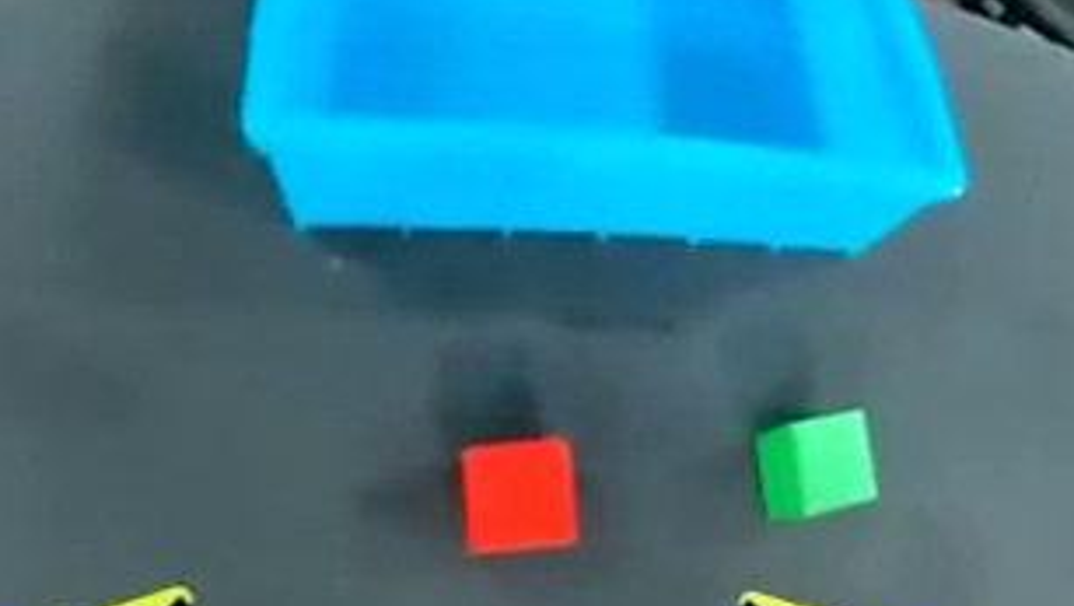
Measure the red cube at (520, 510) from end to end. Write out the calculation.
True span ≈ 3.2 cm
Endpoints: (513, 441), (525, 553)
Apparent span = √((525 − 513)² + (553 − 441)²) = 113 px
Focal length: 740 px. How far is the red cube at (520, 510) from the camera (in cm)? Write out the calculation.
Distance = focal length × true span / apparent span = 740 × 3.2 / 113 = 21.0 cm
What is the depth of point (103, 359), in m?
0.235
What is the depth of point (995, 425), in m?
0.254
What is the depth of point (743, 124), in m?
0.279
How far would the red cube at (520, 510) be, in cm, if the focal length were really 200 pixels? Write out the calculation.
Distance = focal length × true span / apparent span = 200 × 3.2 / 113 = 5.7 cm
